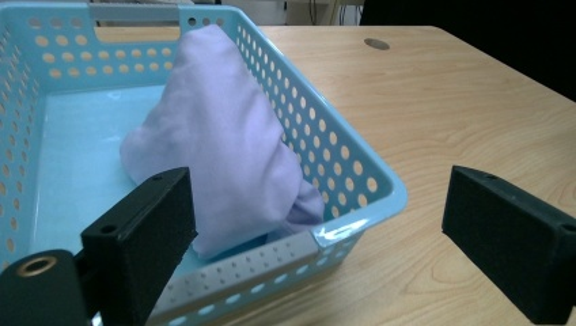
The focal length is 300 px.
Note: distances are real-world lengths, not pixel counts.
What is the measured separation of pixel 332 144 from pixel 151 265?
0.517 feet

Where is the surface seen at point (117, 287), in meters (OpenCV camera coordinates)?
(-0.035, 0.025, 0.060)

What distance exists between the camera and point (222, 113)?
7.00 inches

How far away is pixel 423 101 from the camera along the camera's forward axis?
416mm

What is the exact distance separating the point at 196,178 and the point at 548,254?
0.509 feet

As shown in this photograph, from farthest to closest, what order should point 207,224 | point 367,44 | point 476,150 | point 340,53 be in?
point 367,44 > point 340,53 > point 476,150 > point 207,224

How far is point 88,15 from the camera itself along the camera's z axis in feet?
0.888

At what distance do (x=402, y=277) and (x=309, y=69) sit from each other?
310 mm

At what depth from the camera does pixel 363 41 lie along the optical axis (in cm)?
54.4

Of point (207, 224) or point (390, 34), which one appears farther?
point (390, 34)

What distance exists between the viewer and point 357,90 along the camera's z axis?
407mm

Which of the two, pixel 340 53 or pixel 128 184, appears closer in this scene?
pixel 128 184

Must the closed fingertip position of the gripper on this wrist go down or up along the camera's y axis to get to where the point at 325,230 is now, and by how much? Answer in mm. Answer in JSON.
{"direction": "down", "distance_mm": 23}

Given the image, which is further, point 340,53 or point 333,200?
point 340,53

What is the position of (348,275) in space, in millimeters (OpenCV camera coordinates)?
(43, 80, 210)

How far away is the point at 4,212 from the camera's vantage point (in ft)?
0.556

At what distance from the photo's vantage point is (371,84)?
1.391 ft

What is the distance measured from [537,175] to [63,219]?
0.460 meters

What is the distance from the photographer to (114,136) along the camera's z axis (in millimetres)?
268

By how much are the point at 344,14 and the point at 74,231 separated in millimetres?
1987

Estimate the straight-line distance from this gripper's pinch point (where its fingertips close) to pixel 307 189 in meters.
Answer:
0.089

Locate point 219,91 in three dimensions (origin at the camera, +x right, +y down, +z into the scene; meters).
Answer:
(-0.043, -0.045, 0.184)

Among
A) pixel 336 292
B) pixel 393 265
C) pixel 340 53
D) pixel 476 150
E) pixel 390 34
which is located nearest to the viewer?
pixel 336 292

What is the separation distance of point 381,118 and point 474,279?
20.2 centimetres

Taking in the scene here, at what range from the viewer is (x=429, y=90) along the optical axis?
0.443 metres

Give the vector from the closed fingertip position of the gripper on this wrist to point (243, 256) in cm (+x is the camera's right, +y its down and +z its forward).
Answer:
(-2.7, 3.0, 0.5)

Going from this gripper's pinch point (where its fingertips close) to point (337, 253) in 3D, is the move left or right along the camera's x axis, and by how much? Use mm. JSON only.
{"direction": "right", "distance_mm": 23}
